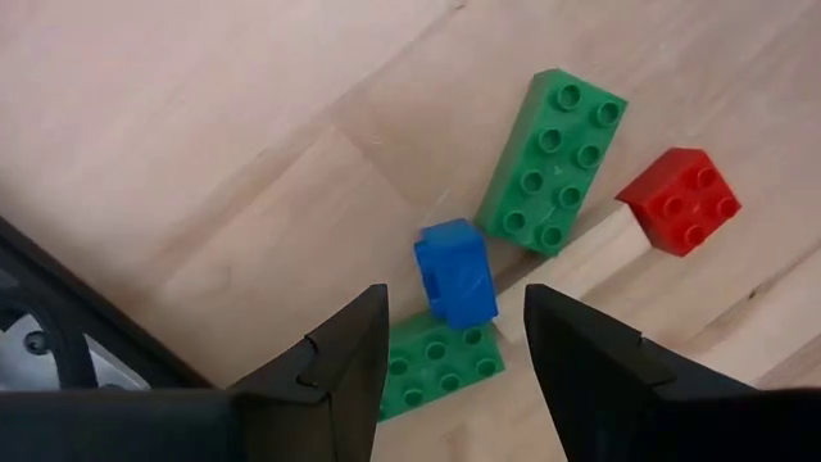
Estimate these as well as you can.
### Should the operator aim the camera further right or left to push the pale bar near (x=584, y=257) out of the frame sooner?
Left

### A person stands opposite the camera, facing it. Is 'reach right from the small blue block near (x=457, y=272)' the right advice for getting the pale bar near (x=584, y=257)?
No

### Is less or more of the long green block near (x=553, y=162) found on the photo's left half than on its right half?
Less

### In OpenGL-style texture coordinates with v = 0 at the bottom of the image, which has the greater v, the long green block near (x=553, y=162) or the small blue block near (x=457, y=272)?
The long green block

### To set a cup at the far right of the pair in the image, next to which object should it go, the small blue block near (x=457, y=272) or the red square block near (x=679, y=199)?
The red square block

